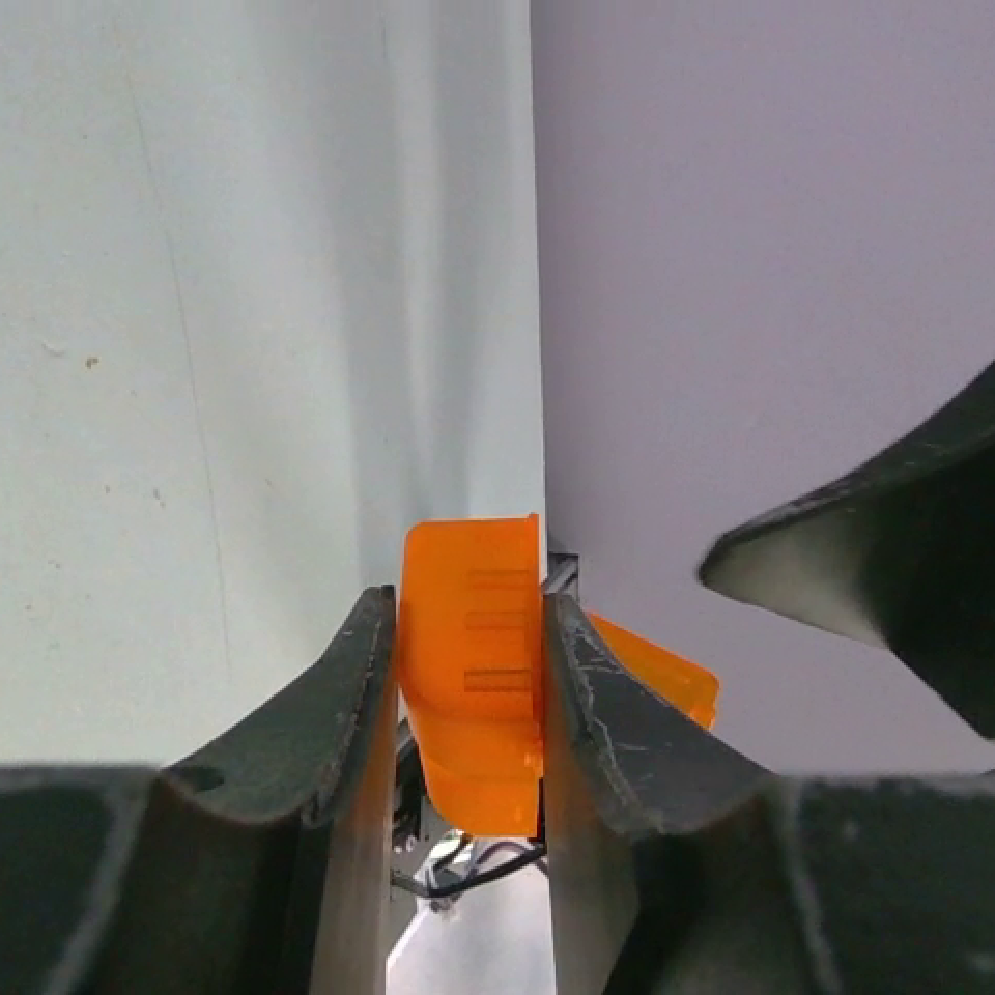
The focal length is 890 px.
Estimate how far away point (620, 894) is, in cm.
6.2
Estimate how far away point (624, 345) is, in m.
0.793
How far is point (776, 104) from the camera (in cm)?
69.7
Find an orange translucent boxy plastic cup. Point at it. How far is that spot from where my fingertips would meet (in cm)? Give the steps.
Where the fingertips would meet: at (479, 613), depth ≈ 14.9 cm
Orange translucent boxy plastic cup: at (467, 595), depth ≈ 14.4 cm
Forward = object depth - fingertip depth = 14.4 - 14.9 = -0.5 cm
Right of the fingertips ≈ -0.2 cm
Down from the fingertips ≈ -0.3 cm
Straight-line distance = sqrt(forward^2 + right^2 + down^2) = sqrt((-0.5)^2 + (-0.2)^2 + (-0.3)^2) = 0.6 cm
